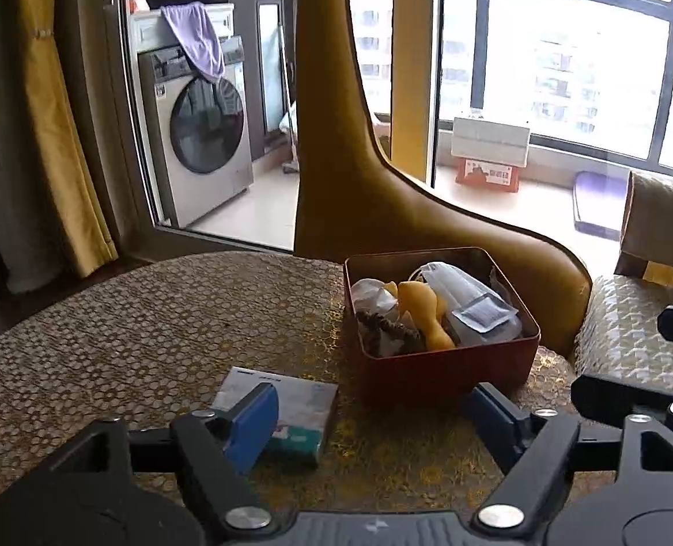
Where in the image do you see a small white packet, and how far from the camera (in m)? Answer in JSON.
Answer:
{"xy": [481, 313], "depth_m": 0.397}

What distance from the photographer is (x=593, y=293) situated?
2.181 ft

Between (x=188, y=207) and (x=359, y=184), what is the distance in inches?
49.09

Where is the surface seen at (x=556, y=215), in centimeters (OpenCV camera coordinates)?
(106.0, -28.9, 188.9)

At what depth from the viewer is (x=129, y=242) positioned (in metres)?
1.600

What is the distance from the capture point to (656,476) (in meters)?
0.055

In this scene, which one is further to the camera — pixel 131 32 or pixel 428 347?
pixel 131 32

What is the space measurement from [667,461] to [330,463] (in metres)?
0.310

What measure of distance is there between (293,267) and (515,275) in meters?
0.390

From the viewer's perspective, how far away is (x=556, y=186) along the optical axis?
2143 millimetres

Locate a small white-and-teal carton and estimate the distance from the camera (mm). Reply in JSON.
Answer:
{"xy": [294, 411], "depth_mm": 366}

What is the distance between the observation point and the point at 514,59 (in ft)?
6.576

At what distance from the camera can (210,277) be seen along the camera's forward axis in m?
0.597

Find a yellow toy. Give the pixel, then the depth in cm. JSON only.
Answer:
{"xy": [426, 308], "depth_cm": 41.7}

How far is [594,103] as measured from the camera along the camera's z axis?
1916 mm

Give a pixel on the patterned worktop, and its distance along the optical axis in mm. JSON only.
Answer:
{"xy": [109, 342], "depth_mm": 485}

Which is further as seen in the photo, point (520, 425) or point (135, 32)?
point (135, 32)

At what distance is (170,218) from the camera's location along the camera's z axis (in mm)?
1783

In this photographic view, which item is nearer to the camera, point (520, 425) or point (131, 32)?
point (520, 425)

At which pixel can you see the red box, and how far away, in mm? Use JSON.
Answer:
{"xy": [441, 365], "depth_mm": 369}

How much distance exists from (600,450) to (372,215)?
752mm

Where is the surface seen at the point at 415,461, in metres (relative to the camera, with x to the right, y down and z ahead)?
(0.065, 0.160, 0.336)
